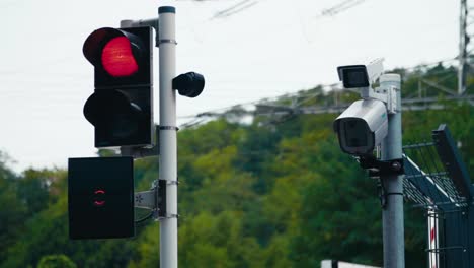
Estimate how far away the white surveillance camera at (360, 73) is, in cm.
1349.7
